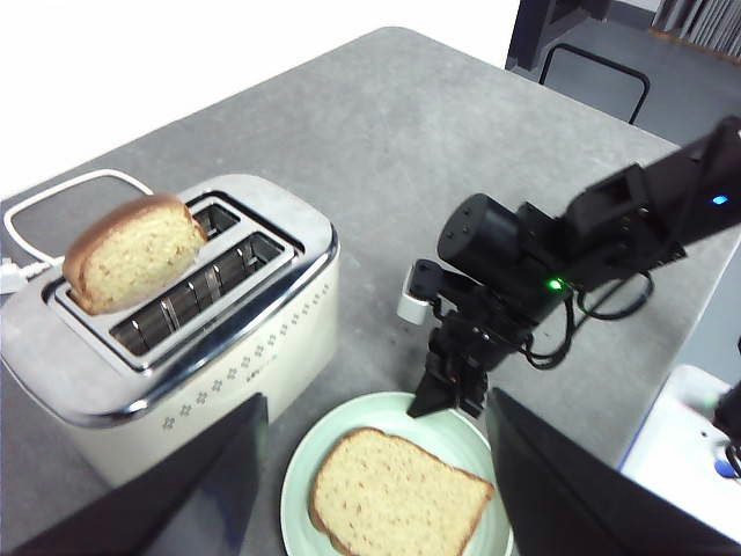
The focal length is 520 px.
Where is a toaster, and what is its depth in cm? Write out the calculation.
Position in the image: (132, 381)
Edges: (48, 410), (337, 241)
Span in pixels = √((337 - 48)² + (410 - 241)²) = 335 px
Physical span ≈ 23.6 cm
Depth = focal length · physical span / span in pixels = 520 · 23.6 / 335 = 36.6 cm
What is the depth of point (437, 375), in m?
0.505
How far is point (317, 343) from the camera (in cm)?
50.3
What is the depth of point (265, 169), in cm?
79.9
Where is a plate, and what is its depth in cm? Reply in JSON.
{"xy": [444, 433], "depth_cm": 53.4}
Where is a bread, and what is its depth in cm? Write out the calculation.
Position in the image: (140, 246)
Edges: (105, 217), (157, 291)
Span in pixels = √((157 - 105)² + (291 - 217)²) = 90 px
Physical span ≈ 6.6 cm
Depth = focal length · physical span / span in pixels = 520 · 6.6 / 90 = 38.1 cm
